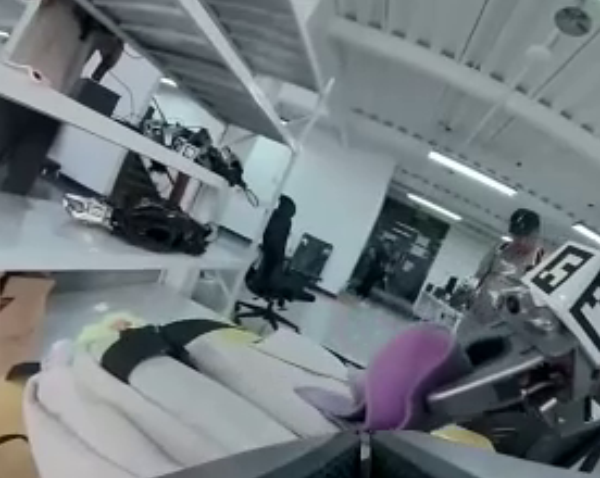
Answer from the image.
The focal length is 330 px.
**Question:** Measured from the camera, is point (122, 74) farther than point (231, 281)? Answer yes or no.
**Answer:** Yes

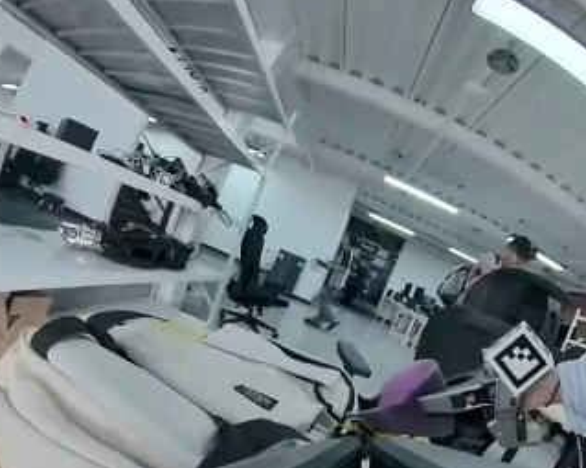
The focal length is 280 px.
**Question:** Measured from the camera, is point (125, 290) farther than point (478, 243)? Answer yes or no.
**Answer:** No

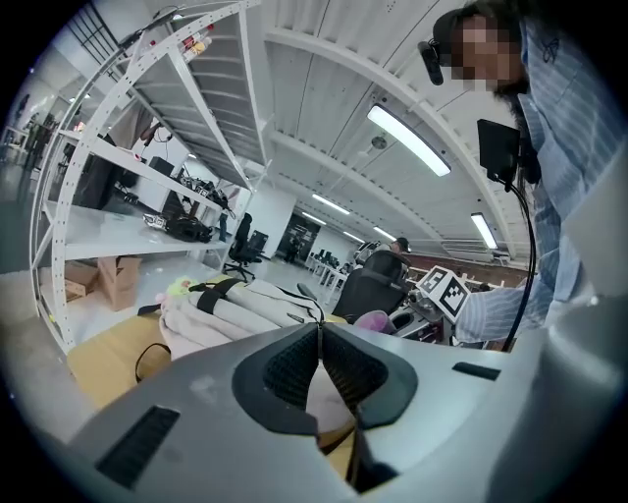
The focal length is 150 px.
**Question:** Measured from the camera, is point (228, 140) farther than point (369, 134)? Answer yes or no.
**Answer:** No

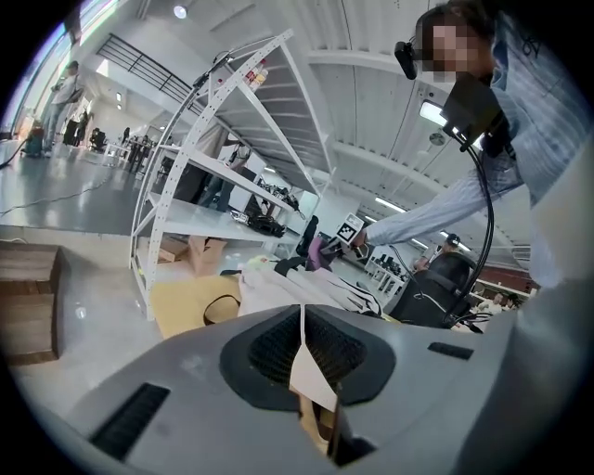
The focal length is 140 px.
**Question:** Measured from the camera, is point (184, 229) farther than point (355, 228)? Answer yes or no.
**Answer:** Yes

